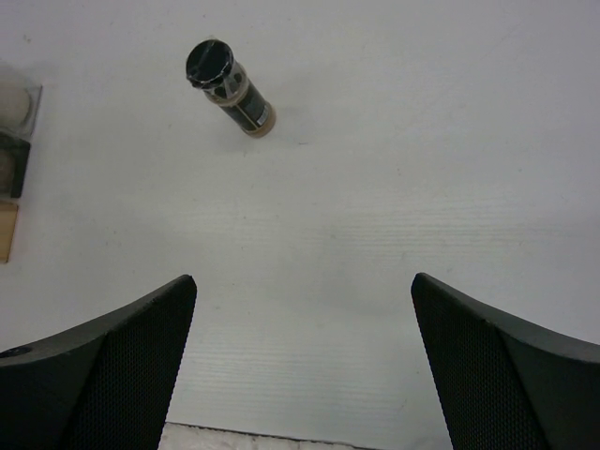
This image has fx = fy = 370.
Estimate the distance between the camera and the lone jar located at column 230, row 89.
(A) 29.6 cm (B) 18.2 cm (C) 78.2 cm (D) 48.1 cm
(A) 29.6 cm
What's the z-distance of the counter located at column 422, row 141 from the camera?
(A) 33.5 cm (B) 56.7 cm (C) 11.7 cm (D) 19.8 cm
(A) 33.5 cm
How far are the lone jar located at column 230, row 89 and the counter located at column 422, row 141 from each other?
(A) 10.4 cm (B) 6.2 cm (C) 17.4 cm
(C) 17.4 cm
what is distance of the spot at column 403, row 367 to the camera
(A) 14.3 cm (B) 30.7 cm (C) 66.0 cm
(B) 30.7 cm
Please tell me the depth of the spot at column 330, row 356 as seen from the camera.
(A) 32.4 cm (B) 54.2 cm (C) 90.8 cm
(A) 32.4 cm
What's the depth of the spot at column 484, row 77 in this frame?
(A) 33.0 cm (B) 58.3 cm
(A) 33.0 cm
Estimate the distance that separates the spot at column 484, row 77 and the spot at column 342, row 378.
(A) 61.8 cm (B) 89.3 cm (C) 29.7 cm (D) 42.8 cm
(C) 29.7 cm
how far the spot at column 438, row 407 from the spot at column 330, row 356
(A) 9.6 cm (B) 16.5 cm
(A) 9.6 cm
